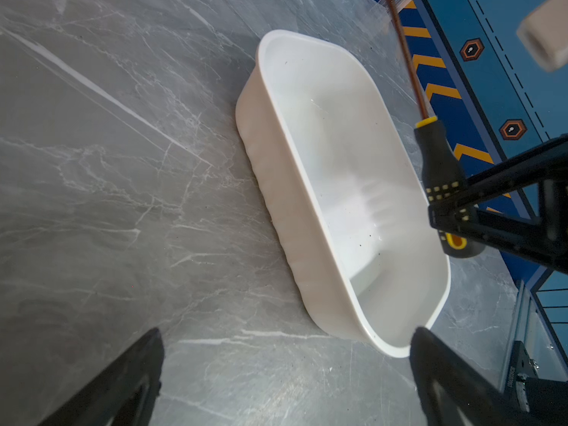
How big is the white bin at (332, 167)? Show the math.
Physical size ≈ 23.5 cm
Edges: (280, 30), (405, 356)
Size in pixels = sqrt((405 - 280)^2 + (356 - 30)^2) = 349 px
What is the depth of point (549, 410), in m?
0.350
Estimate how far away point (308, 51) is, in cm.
23.6
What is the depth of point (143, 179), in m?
0.167
